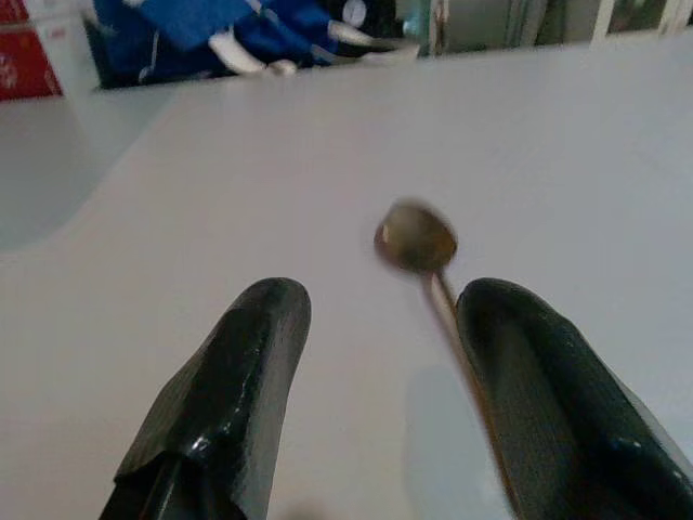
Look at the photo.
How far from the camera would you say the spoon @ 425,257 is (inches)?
Maybe 9 inches.
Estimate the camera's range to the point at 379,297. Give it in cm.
Its depth is about 20 centimetres.
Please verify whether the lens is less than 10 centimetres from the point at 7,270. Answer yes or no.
No
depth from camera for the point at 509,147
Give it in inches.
13 inches.
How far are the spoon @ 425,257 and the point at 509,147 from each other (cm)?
approx 16 centimetres
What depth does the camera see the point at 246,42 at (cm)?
That's 71 centimetres.
